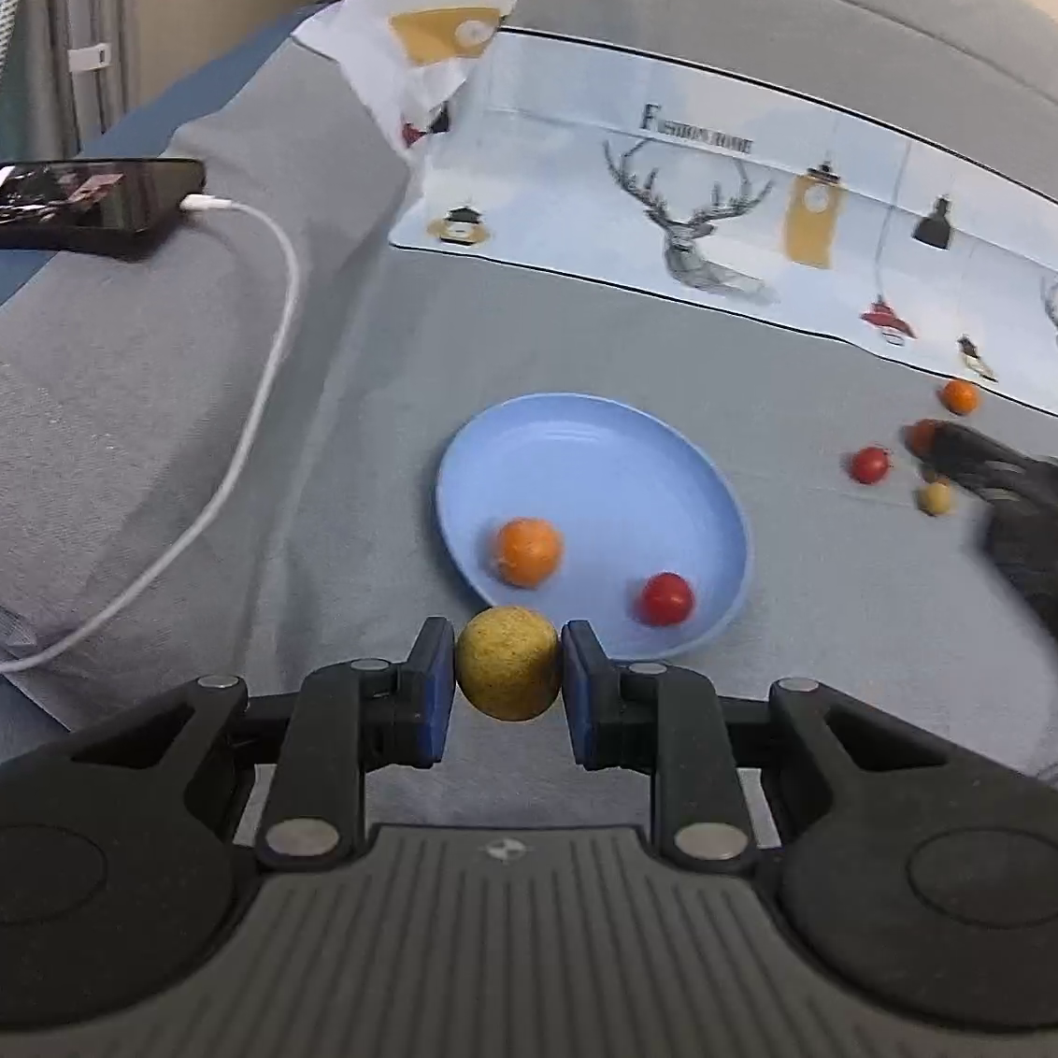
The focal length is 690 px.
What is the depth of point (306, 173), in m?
0.38
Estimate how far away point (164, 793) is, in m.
0.06
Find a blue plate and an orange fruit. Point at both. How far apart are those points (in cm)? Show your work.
Blue plate: at (577, 450), depth ≈ 46.4 cm
Orange fruit: at (527, 550), depth ≈ 37.1 cm
Difference across the image ≈ 6.6 cm
Depth difference = 46.4 - 37.1 = 9.3 cm
Straight-line distance = √(difference across the image² + depth difference²) = √(6.6² + 9.3²) = 11.4 cm
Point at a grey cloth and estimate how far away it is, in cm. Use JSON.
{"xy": [344, 366], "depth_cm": 48.4}
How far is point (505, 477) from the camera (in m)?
0.44
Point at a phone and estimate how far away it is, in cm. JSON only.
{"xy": [63, 202], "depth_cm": 26.7}
